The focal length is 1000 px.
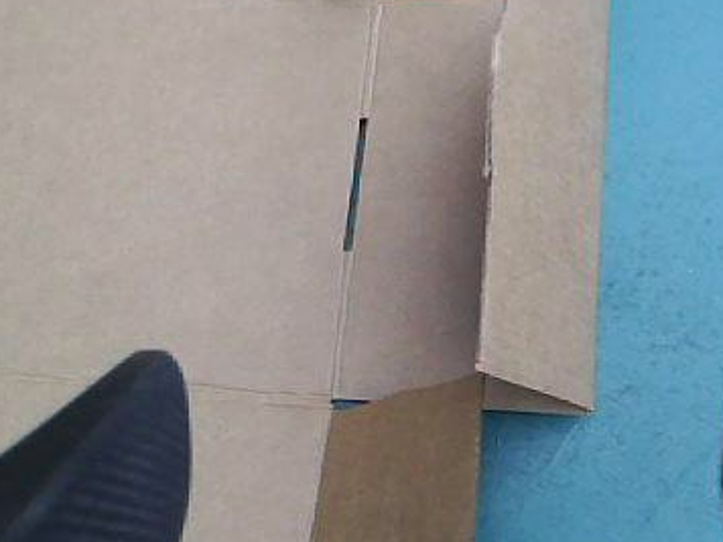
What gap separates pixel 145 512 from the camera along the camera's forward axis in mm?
112

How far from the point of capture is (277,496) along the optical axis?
15.90 inches

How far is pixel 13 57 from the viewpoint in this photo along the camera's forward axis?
0.465 metres

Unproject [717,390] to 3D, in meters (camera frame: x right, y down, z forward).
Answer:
(0.141, 0.048, 0.398)

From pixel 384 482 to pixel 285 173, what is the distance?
14.2 cm

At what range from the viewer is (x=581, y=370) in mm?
389

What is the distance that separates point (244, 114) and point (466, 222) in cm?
11.1

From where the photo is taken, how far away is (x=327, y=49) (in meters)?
0.452

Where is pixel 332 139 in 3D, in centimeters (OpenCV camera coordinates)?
(-1.3, -5.8, 44.1)

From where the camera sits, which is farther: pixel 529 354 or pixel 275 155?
pixel 275 155

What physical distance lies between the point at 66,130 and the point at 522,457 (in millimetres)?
242

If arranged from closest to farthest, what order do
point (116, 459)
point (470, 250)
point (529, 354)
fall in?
point (116, 459), point (529, 354), point (470, 250)

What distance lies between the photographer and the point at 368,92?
445 millimetres

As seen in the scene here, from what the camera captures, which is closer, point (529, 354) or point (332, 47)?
point (529, 354)

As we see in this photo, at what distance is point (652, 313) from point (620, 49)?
4.76 inches

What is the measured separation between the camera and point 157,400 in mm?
113

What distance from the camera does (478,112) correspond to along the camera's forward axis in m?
0.438

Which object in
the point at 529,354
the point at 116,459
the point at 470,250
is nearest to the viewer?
the point at 116,459

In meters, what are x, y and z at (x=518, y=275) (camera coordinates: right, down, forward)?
(0.053, 0.002, 0.336)

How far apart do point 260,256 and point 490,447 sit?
123mm

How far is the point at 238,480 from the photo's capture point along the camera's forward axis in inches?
16.00

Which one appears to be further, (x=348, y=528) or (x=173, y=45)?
(x=173, y=45)

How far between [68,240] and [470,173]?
17.4cm
